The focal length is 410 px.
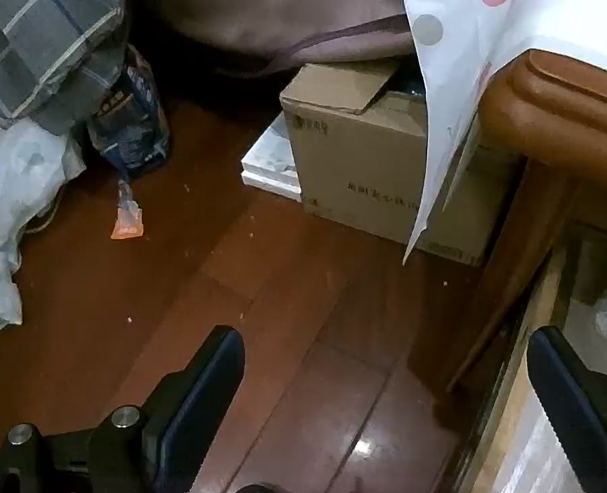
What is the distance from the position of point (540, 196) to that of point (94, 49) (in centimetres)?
65.9

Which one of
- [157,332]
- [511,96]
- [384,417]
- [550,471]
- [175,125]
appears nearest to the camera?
[511,96]

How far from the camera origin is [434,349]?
53.4 cm

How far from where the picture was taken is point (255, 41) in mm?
612

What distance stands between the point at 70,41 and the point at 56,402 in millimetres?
565

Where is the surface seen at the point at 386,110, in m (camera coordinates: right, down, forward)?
(0.096, -0.163, 0.469)

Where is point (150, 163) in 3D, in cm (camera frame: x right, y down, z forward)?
(-32.1, -16.3, 80.2)

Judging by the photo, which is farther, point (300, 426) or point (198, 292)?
point (198, 292)

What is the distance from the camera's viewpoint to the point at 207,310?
0.624m

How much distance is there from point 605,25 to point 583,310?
0.234 metres

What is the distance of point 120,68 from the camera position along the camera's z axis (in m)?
0.603

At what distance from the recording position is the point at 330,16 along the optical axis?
523 millimetres

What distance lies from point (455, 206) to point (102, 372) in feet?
1.939

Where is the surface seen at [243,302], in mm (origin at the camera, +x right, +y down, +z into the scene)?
(-93, 85, 621)

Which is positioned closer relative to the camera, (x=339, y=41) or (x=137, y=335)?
(x=339, y=41)

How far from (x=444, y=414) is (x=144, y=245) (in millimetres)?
560

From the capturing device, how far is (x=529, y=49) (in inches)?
4.42

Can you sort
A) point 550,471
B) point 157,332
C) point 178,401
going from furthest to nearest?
point 157,332
point 550,471
point 178,401

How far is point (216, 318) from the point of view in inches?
24.18

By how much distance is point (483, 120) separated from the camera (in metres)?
0.127

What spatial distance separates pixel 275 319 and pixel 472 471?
17.02 inches

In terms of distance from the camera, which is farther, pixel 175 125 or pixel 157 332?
pixel 175 125

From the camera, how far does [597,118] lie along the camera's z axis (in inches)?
3.91
